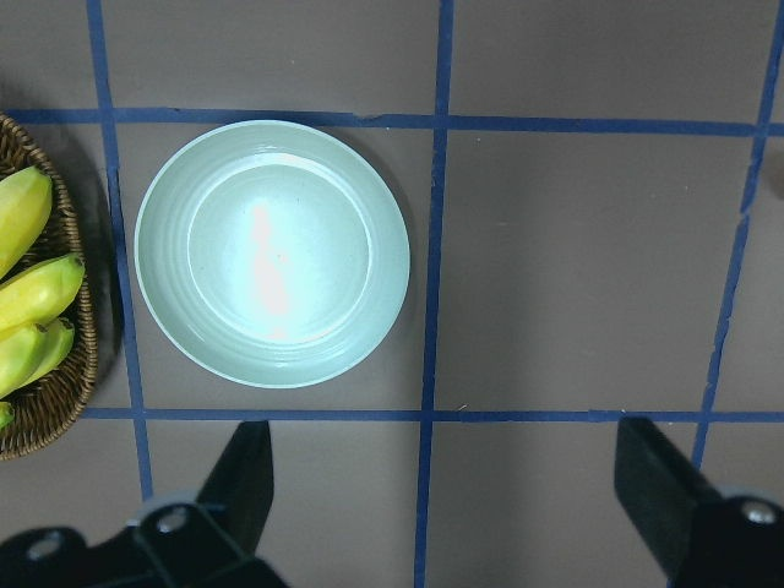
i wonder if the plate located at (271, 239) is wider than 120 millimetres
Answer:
Yes.
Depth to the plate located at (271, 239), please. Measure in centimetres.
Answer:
About 42.5 centimetres.
